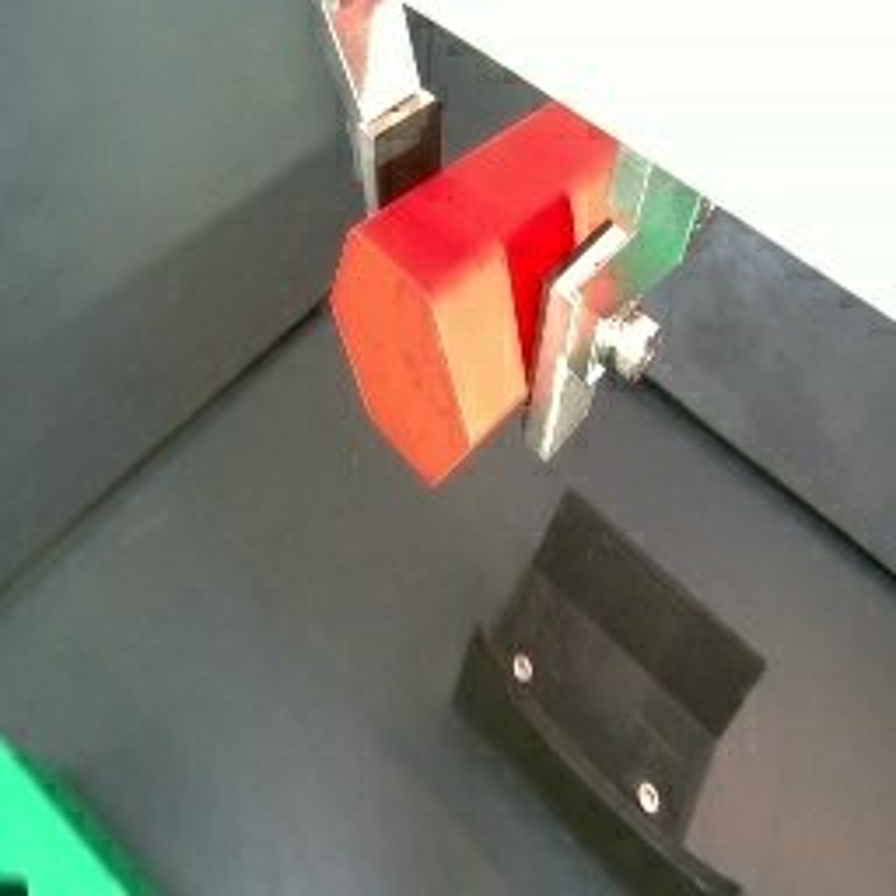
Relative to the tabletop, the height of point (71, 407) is 3.7 cm.
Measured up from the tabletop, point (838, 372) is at 5.3 cm.
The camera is 29.3 cm above the tabletop.
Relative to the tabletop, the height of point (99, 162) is 9.6 cm.
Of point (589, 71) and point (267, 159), point (589, 71) is higher.
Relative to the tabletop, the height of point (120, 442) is 1.7 cm.
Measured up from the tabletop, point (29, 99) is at 12.0 cm.
